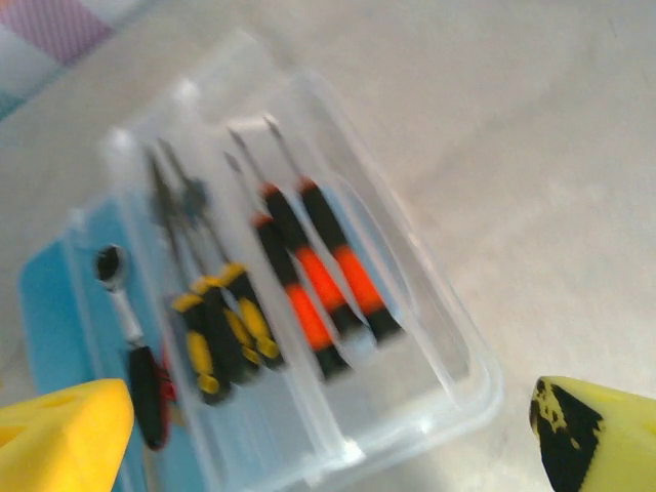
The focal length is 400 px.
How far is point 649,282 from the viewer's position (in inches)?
9.72

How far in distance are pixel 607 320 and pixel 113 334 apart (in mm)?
344

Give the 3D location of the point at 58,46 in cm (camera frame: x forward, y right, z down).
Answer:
(50.4, -33.4, -25.4)

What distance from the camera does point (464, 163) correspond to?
303 mm

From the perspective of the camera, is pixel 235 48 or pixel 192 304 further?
pixel 235 48

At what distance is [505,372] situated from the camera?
0.27 meters

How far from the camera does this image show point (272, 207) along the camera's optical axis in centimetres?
21.9

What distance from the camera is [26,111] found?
0.53 metres

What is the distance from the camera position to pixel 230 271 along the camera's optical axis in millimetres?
221

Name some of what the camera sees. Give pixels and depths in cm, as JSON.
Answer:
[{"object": "ratchet", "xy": [131, 343], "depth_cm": 28.1}, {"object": "orange-black screwdrivers", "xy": [323, 269], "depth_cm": 20.3}]

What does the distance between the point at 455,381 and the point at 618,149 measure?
0.628ft

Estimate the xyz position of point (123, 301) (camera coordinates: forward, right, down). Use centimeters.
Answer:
(28.6, -14.3, 3.9)

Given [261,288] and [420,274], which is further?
[420,274]

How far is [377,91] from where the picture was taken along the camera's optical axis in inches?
13.47

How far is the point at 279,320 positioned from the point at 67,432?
0.14 m

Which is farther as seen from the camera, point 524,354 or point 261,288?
point 524,354

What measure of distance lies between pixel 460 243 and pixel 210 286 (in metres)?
0.18

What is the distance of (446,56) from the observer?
0.33 m
